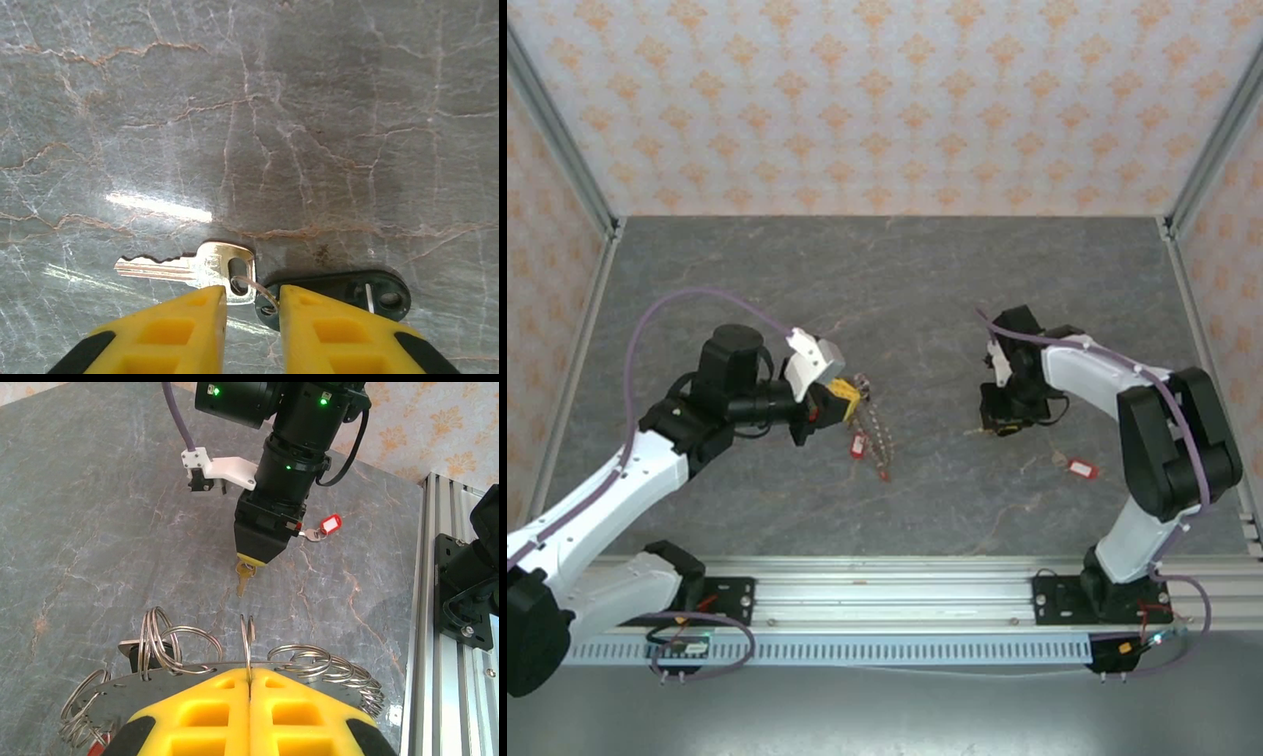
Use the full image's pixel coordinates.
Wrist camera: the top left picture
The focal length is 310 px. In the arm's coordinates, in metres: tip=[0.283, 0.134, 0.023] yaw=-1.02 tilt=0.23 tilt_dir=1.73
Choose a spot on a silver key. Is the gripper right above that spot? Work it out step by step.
Silver key: at (195, 265)
Going straight down, the gripper lands at: (259, 280)
Offset right in the picture: about -0.023 m
Offset up in the picture: about 0.003 m
Picture right, in the arm's axes = (cos(yaw), sin(yaw)) = (cos(-1.02), sin(-1.02)) = (0.523, -0.852)
Picture up, in the arm's axes = (-sin(yaw), cos(yaw)) = (0.852, 0.523)
Move = offset right * picture right + offset up * picture up = -0.023 * (0.523, -0.852) + 0.003 * (0.852, 0.523) = (-0.009, 0.021) m
New position = tip + move = (0.283, 0.134) + (-0.009, 0.021) = (0.274, 0.155) m
Length of the move = sqrt((-0.009)^2 + 0.021^2) = 0.023 m
Lined up (within 0.02 m)? 0.023 >= 0.02, so no
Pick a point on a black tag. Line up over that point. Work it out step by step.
Black tag: at (343, 290)
Going straight down, the gripper lands at: (259, 280)
Offset right in the picture: about 0.027 m
Offset up in the picture: about 0.001 m
Picture right, in the arm's axes = (cos(yaw), sin(yaw)) = (cos(-1.02), sin(-1.02)) = (0.523, -0.852)
Picture up, in the arm's axes = (-sin(yaw), cos(yaw)) = (0.852, 0.523)
Move = offset right * picture right + offset up * picture up = 0.027 * (0.523, -0.852) + 0.001 * (0.852, 0.523) = (0.015, -0.022) m
New position = tip + move = (0.283, 0.134) + (0.015, -0.022) = (0.298, 0.112) m
Length of the move = sqrt(0.015^2 + (-0.022)^2) = 0.027 m
Lined up before moving (within 0.02 m)? 0.027 >= 0.02, so no
